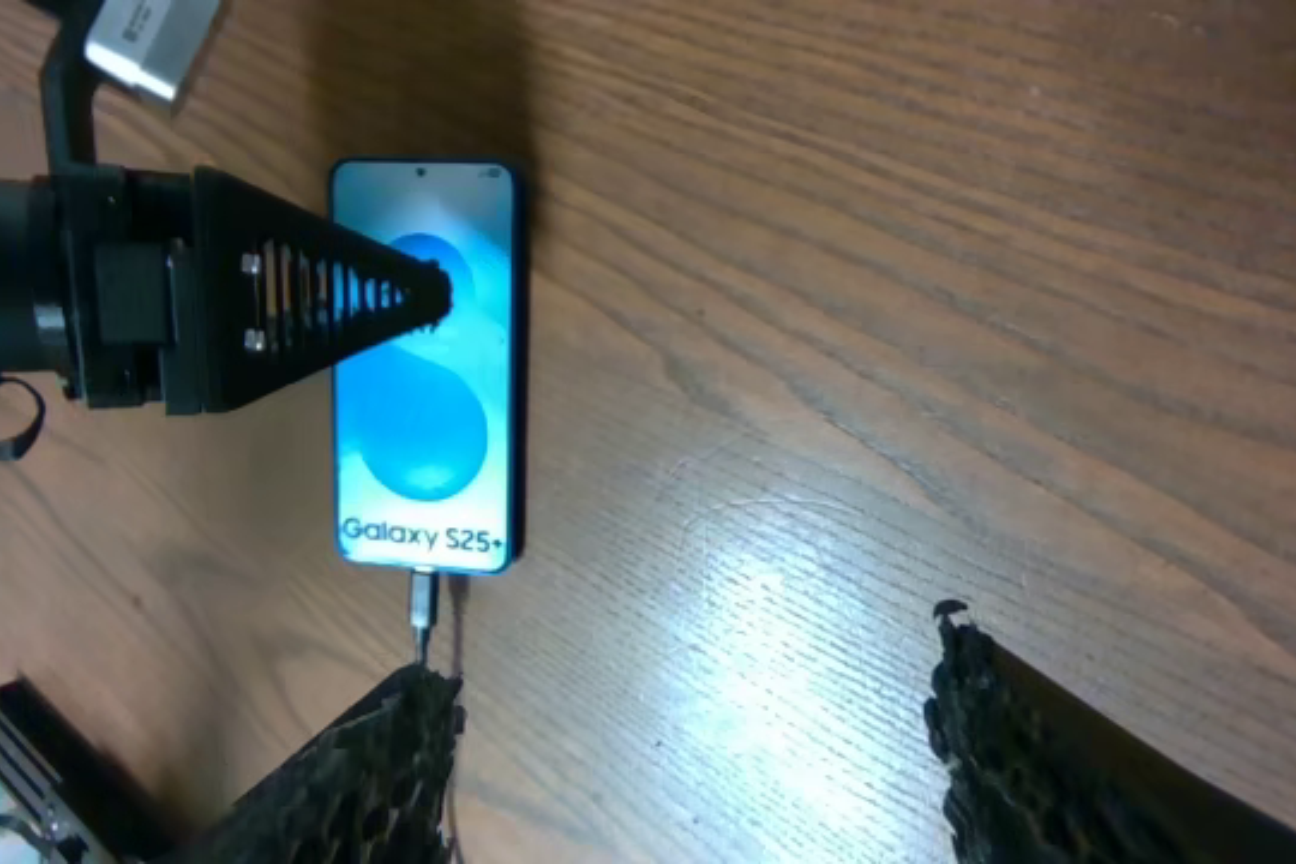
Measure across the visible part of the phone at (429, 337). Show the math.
True span ≈ 15.6 cm
Opposite edges: (427, 161), (432, 569)
Span in the image = √((432 − 427)² + (569 − 161)²) = 408 px
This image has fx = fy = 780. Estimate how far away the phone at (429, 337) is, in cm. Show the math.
Depth = focal length × true span / span in the image = 780 × 15.6 / 408 = 29.8 cm
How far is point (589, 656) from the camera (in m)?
0.299
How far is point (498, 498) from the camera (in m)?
0.299
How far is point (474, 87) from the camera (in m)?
0.291
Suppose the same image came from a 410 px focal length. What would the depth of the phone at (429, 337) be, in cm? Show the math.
Depth = focal length × true span / span in the image = 410 × 15.6 / 408 = 15.7 cm
